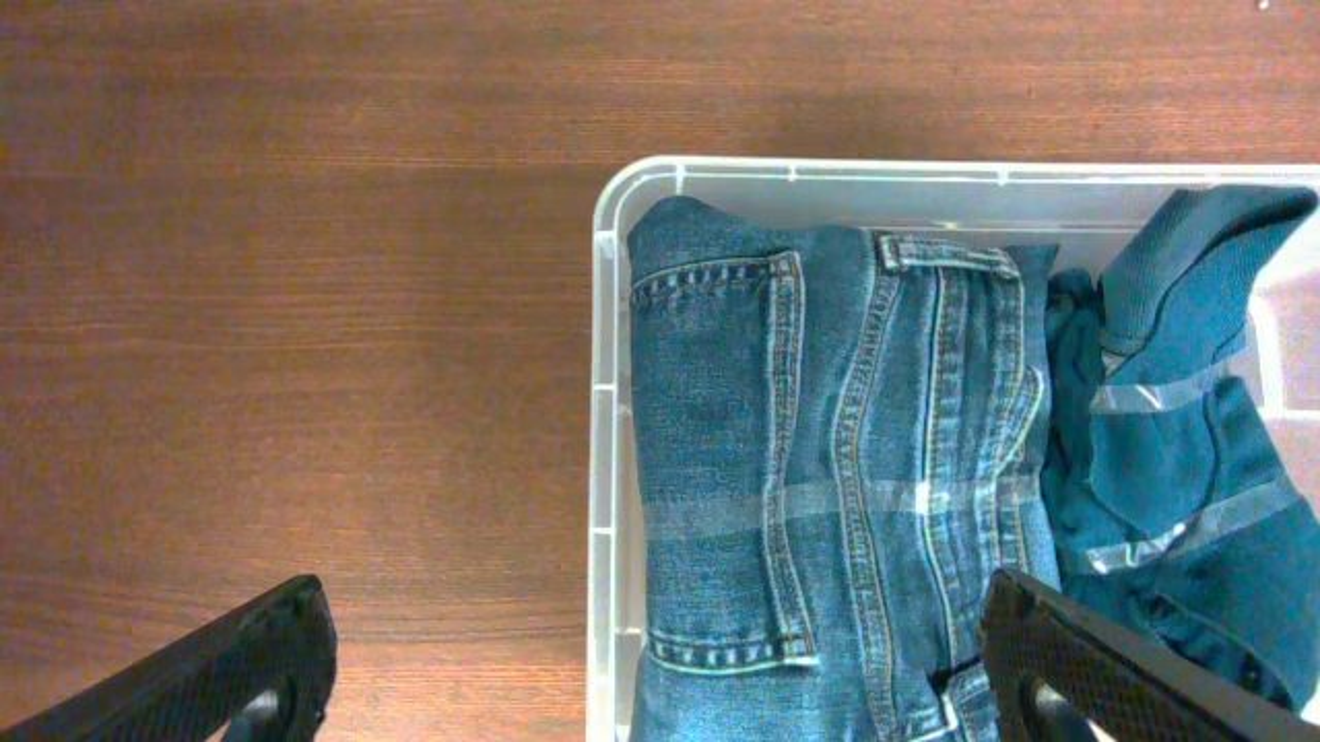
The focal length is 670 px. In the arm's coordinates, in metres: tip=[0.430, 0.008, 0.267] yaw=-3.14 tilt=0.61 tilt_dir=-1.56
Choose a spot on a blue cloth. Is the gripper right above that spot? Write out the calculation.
Blue cloth: pixel (1170, 495)
Going straight down, the gripper lands at: (662, 535)
Gap right in the image ≈ 0.218 m
Gap up in the image ≈ 0.014 m
Image right, in the arm's axes = (cos(yaw), sin(yaw)) = (cos(-3.14), sin(-3.14)) = (-1.000, -0.002)
Image up, in the arm's axes = (-sin(yaw), cos(yaw)) = (0.002, -1.000)
Move = gap right * image right + gap up * image up = 0.218 * (-1.000, -0.002) + 0.014 * (0.002, -1.000) = (-0.218, -0.014) m
Target = tip + move = (0.430, 0.008) + (-0.218, -0.014) = (0.212, -0.006) m
Distance to move = sqrt((-0.218)^2 + (-0.014)^2) = 0.218 m
Lined up (within 0.02 m)? 0.218 >= 0.02, so no
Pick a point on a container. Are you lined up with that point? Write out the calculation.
Container: pixel (997, 205)
Going straight down, the gripper lands at: (662, 535)
Gap right in the image ≈ 0.137 m
Gap up in the image ≈ 0.132 m
Image right, in the arm's axes = (cos(yaw), sin(yaw)) = (cos(-3.14), sin(-3.14)) = (-1.000, -0.002)
Image up, in the arm's axes = (-sin(yaw), cos(yaw)) = (0.002, -1.000)
Move = gap right * image right + gap up * image up = 0.137 * (-1.000, -0.002) + 0.132 * (0.002, -1.000) = (-0.137, -0.132) m
Target = tip + move = (0.430, 0.008) + (-0.137, -0.132) = (0.293, -0.124) m
Distance to move = sqrt((-0.137)^2 + (-0.132)^2) = 0.190 m
Lined up (within 0.02 m)? 0.190 >= 0.02, so no
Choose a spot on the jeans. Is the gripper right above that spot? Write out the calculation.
Jeans: pixel (840, 392)
Going straight down, the gripper lands at: (662, 535)
Gap right in the image ≈ 0.070 m
Gap up in the image ≈ 0.054 m
Image right, in the arm's axes = (cos(yaw), sin(yaw)) = (cos(-3.14), sin(-3.14)) = (-1.000, -0.002)
Image up, in the arm's axes = (-sin(yaw), cos(yaw)) = (0.002, -1.000)
Move = gap right * image right + gap up * image up = 0.070 * (-1.000, -0.002) + 0.054 * (0.002, -1.000) = (-0.070, -0.054) m
Target = tip + move = (0.430, 0.008) + (-0.070, -0.054) = (0.360, -0.046) m
Distance to move = sqrt((-0.070)^2 + (-0.054)^2) = 0.088 m
Lined up (within 0.02 m)? 0.088 >= 0.02, so no
